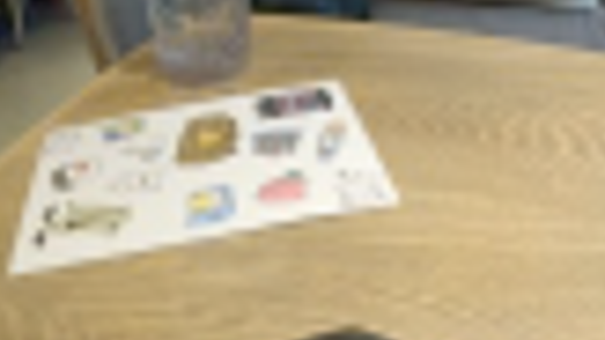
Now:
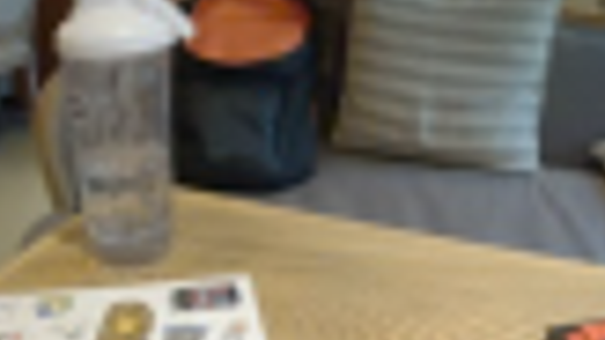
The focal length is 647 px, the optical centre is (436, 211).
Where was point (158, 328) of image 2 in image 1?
[245, 137]
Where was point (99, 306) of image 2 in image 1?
[175, 124]
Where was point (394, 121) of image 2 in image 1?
out of view
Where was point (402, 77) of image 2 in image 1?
out of view
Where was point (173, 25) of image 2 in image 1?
out of view
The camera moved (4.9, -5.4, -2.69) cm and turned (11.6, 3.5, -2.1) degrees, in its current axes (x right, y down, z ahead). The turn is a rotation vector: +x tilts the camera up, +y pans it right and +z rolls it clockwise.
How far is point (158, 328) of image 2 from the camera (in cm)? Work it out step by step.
Same point in image 1: (245, 137)
Lens distortion: too large to triangulate
Estimated depth ≈ 42.3 cm
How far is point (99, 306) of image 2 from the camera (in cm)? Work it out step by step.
Same point in image 1: (175, 124)
Lens distortion: too large to triangulate
Estimated depth ≈ 43.4 cm
